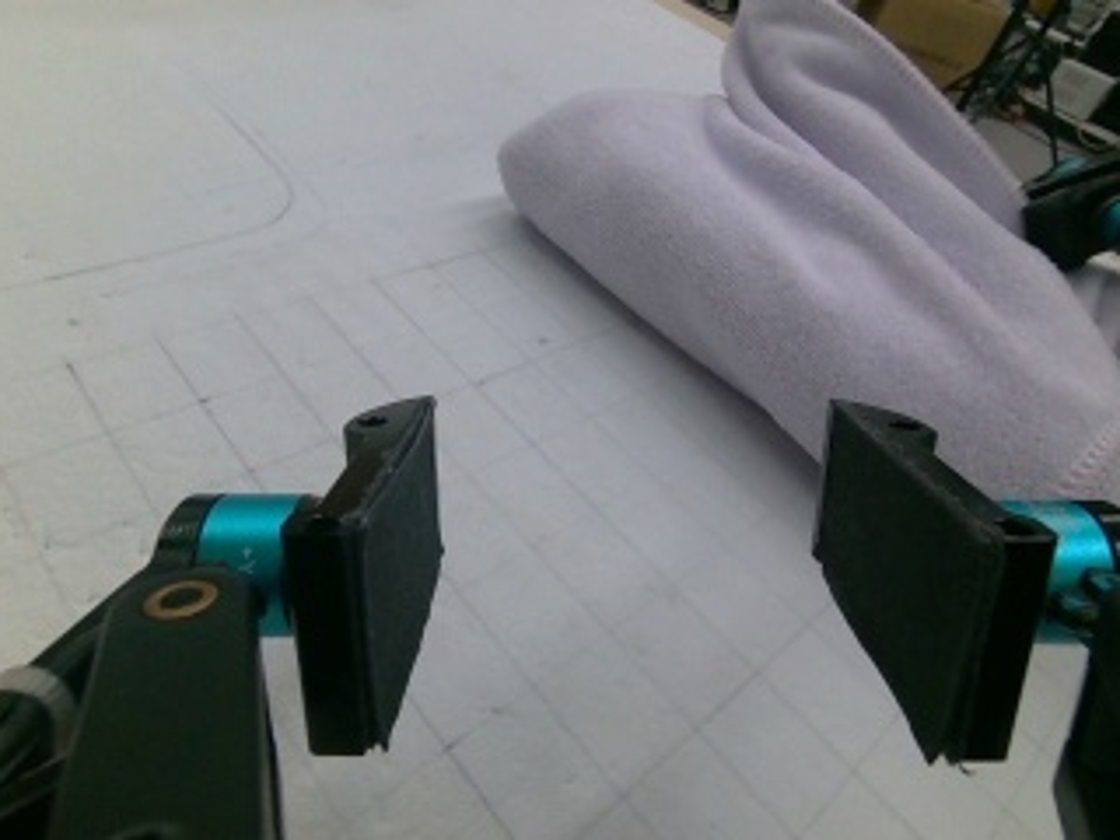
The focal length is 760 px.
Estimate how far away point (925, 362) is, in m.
0.177
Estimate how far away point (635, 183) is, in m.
0.213
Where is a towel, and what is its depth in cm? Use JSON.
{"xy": [785, 211], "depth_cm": 20.3}
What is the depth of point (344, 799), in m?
0.119
